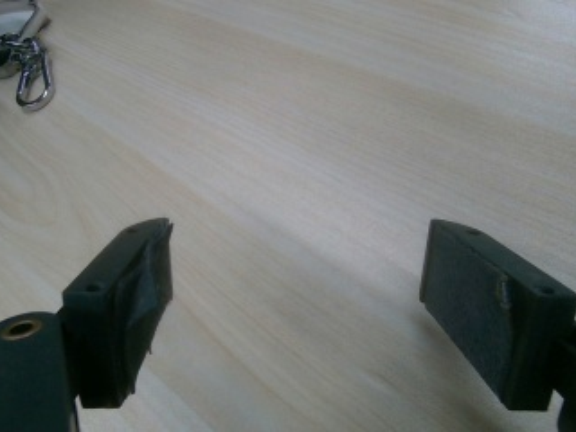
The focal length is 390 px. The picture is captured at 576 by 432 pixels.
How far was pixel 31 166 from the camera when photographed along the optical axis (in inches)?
7.53

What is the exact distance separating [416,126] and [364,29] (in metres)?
0.06

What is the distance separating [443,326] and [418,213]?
0.131ft

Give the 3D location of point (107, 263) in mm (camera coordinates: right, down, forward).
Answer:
(-34, 9, 72)

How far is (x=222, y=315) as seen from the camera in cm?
13.3

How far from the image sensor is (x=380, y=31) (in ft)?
0.56

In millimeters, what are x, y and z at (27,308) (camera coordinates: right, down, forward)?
(-108, 39, 154)

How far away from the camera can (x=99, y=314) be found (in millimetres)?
62

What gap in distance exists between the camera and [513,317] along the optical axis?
7.1 cm

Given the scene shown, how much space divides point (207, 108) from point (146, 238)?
0.11 m

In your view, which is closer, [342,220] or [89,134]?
[342,220]

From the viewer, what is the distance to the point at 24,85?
0.21 m

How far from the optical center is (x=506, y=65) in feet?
0.48

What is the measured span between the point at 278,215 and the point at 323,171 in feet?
0.08

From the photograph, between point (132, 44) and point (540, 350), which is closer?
point (540, 350)

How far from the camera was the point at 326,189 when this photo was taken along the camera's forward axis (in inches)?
5.66

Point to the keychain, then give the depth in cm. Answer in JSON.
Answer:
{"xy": [15, 62], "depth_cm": 22.6}

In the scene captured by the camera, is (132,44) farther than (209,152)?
Yes
